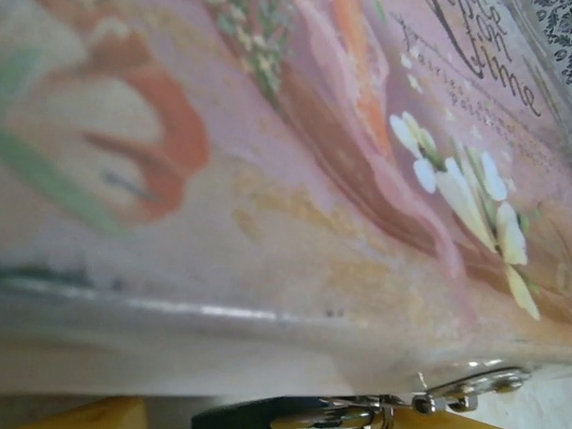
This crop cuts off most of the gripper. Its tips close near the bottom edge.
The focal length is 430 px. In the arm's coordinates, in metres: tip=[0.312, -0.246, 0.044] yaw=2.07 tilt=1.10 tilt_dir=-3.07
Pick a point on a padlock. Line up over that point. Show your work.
Padlock: at (253, 424)
Going straight down, the gripper lands at: (259, 416)
Offset right in the picture ≈ -0.007 m
Offset up in the picture ≈ -0.002 m
Picture right, in the arm's axes = (cos(yaw), sin(yaw)) = (cos(2.07), sin(2.07)) = (-0.479, 0.878)
Picture up, in the arm's axes = (-sin(yaw), cos(yaw)) = (-0.878, -0.479)
Move = offset right · picture right + offset up · picture up = -0.007 · (-0.479, 0.878) + (-0.002) · (-0.878, -0.479) = (0.005, -0.005) m
Target = tip + move = (0.312, -0.246) + (0.005, -0.005) = (0.317, -0.251) m
Distance to move = √(0.005² + (-0.005)²) = 0.007 m
Lined up before moving (within 0.02 m)? 0.007 < 0.02, so yes
